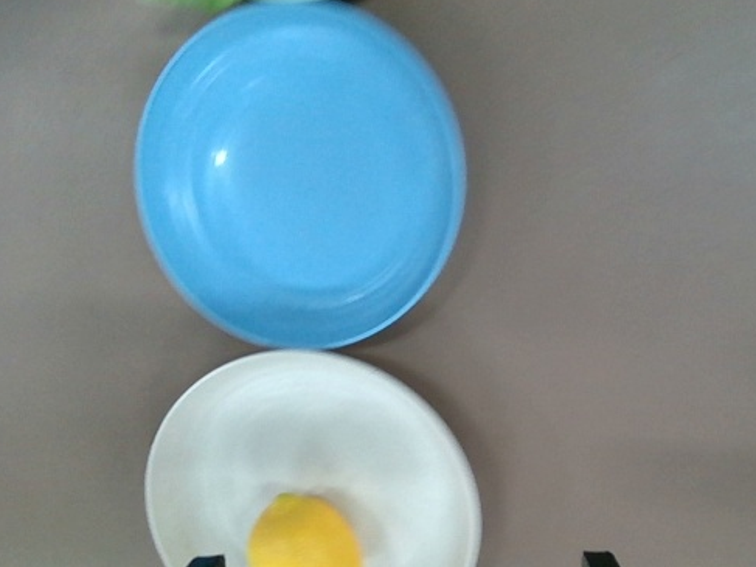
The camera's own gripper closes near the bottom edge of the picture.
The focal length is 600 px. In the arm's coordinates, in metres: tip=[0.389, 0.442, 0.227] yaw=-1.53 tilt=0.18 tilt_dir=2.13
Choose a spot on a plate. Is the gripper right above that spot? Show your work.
Plate: pixel (410, 451)
Spot straight below the gripper: (479, 367)
Gap right in the image ≈ -0.043 m
Gap up in the image ≈ -0.054 m
Image right, in the arm's axes = (cos(yaw), sin(yaw)) = (cos(-1.53), sin(-1.53)) = (0.041, -0.999)
Image up, in the arm's axes = (-sin(yaw), cos(yaw)) = (0.999, 0.041)
Move = gap right × image right + gap up × image up = -0.043 × (0.041, -0.999) + (-0.054) × (0.999, 0.041) = (-0.056, 0.041) m
Goal = tip + move = (0.389, 0.442) + (-0.056, 0.041) = (0.333, 0.483) m
Length of the move = √((-0.056)² + 0.041²) = 0.069 m
Lined up (within 0.02 m)? 0.069 ≥ 0.02, so no
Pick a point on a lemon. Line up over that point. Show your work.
Lemon: pixel (306, 555)
Spot straight below the gripper: (479, 367)
Gap right in the image ≈ -0.100 m
Gap up in the image ≈ -0.107 m
Image right, in the arm's axes = (cos(yaw), sin(yaw)) = (cos(-1.53), sin(-1.53)) = (0.041, -0.999)
Image up, in the arm's axes = (-sin(yaw), cos(yaw)) = (0.999, 0.041)
Move = gap right × image right + gap up × image up = -0.100 × (0.041, -0.999) + (-0.107) × (0.999, 0.041) = (-0.111, 0.096) m
Goal = tip + move = (0.389, 0.442) + (-0.111, 0.096) = (0.278, 0.538) m
Length of the move = √((-0.111)² + 0.096²) = 0.147 m
Lined up before moving (within 0.02 m)? 0.147 ≥ 0.02, so no
